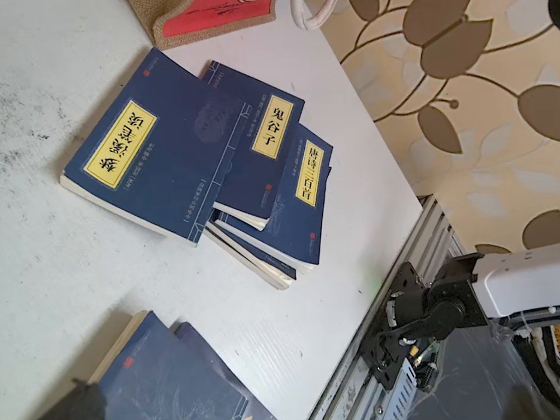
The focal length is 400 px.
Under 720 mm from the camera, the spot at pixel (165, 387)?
Yes.

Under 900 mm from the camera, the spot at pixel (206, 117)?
Yes.

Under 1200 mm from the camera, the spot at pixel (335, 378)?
Yes.

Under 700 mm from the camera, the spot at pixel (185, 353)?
Yes.

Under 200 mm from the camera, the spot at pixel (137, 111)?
No.

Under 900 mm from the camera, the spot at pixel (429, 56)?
Yes.

